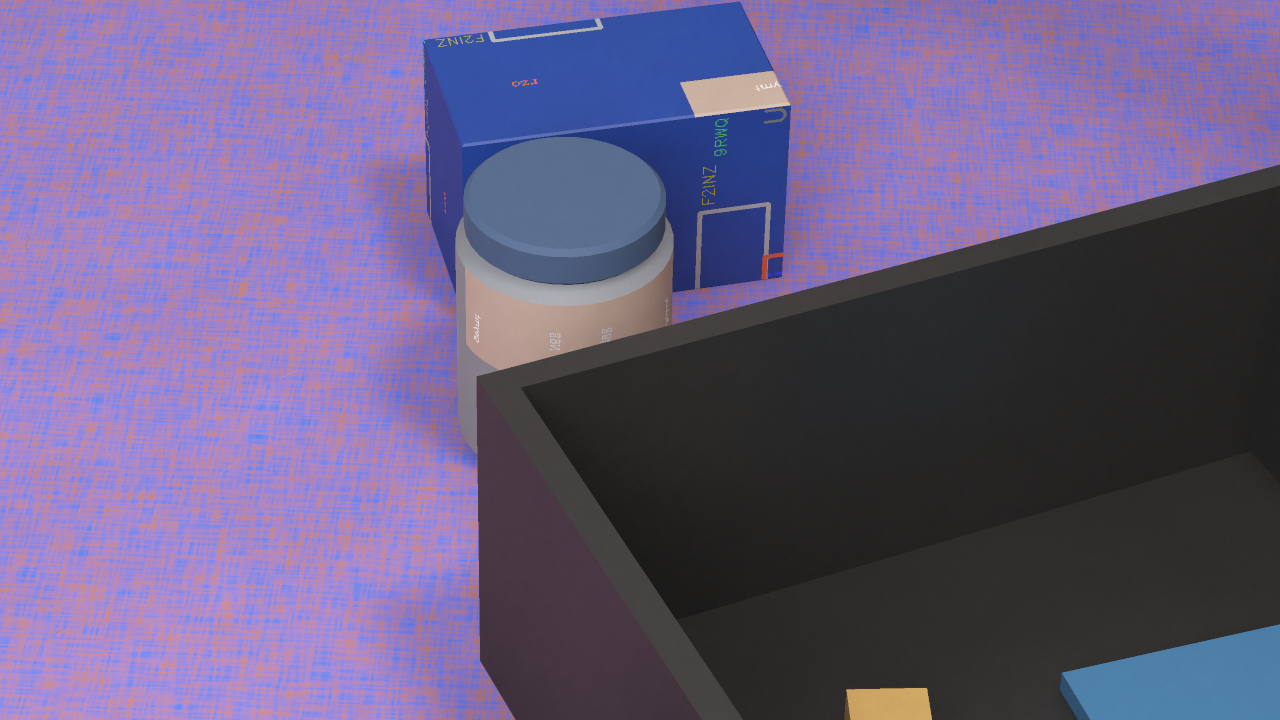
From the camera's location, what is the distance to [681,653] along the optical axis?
1.02m

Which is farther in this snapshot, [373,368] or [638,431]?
[373,368]

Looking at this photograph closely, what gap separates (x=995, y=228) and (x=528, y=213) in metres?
0.24

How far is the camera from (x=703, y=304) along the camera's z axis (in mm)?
1343

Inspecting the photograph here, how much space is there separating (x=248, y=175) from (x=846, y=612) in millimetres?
333

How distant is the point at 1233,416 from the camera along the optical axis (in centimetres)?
126.2

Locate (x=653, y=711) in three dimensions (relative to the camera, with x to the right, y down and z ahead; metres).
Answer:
(0.004, 0.101, 1.036)

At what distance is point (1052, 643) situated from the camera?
1.20 metres

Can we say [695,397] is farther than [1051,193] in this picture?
No

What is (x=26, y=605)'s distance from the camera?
120.8 cm

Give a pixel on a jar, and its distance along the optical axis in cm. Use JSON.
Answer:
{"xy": [556, 257], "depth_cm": 119.6}

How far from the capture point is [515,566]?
1.13 metres

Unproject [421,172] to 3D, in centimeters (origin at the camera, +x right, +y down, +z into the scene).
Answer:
(-8.5, -7.3, 140.6)

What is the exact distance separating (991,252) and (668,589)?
154mm

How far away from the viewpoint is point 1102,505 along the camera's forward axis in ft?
4.11

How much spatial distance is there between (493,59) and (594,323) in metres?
0.16

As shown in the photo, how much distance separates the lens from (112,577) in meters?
1.22

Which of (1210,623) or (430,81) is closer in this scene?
(1210,623)
